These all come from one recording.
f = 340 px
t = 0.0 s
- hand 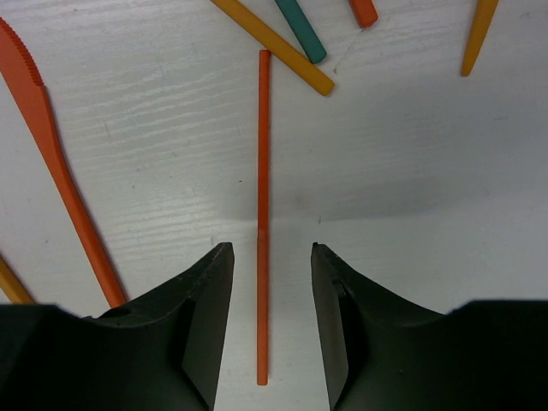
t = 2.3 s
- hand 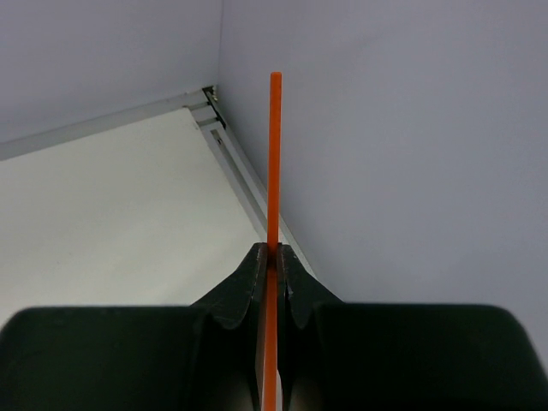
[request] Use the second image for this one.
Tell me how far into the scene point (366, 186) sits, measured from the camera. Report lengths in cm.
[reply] It's 27.9 cm away.
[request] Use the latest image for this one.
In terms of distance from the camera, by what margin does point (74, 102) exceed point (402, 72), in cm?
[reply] Point (74, 102) sits 18.3 cm further back.
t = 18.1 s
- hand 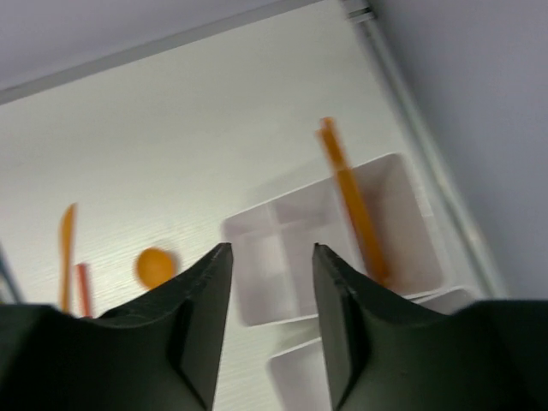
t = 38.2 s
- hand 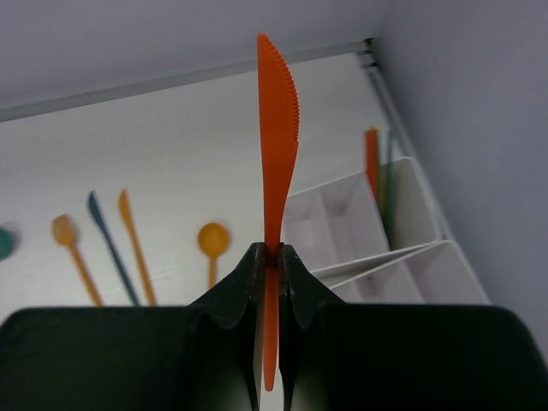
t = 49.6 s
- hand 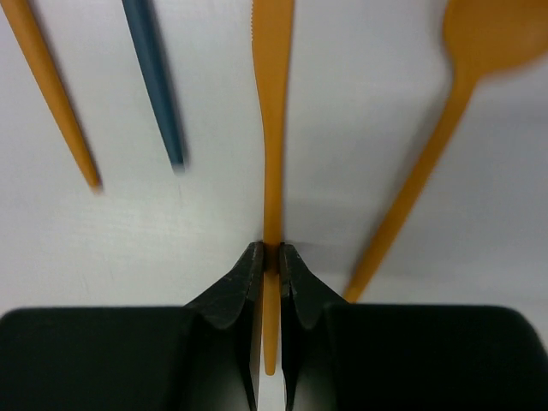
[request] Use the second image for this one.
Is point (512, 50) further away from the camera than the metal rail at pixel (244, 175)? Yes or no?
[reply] no
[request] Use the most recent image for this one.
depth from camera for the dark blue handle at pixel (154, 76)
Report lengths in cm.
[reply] Its depth is about 12.4 cm.
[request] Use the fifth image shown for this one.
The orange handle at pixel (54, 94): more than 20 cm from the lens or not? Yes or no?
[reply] no
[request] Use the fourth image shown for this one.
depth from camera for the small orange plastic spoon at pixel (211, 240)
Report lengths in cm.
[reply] 44.3 cm, roughly.
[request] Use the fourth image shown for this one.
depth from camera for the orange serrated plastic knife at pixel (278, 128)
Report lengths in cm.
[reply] 10.8 cm.
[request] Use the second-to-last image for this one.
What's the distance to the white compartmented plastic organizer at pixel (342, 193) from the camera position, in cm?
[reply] I'd estimate 41.3 cm.
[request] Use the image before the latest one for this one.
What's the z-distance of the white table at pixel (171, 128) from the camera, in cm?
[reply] About 51.0 cm from the camera.
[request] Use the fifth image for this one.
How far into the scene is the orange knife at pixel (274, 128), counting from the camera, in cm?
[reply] Roughly 12.8 cm from the viewpoint.
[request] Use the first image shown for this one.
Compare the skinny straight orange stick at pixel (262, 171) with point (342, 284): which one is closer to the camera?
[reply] It looks like point (342, 284) is nearer.
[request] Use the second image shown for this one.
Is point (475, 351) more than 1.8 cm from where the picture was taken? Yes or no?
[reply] yes
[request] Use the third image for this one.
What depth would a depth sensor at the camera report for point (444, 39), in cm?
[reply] Point (444, 39) sits about 34.3 cm away.
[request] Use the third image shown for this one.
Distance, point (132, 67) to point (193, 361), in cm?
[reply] I get 42.8 cm.
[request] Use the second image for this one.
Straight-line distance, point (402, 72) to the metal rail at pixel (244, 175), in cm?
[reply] I'd say 26.6 cm.
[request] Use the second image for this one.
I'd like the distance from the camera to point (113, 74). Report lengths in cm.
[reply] The depth is 38.6 cm.
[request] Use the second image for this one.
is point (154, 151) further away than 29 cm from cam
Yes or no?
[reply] yes
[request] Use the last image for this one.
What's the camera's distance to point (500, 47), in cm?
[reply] 10.8 cm.
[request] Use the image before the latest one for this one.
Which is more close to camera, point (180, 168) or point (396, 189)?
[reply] Point (396, 189), I think.
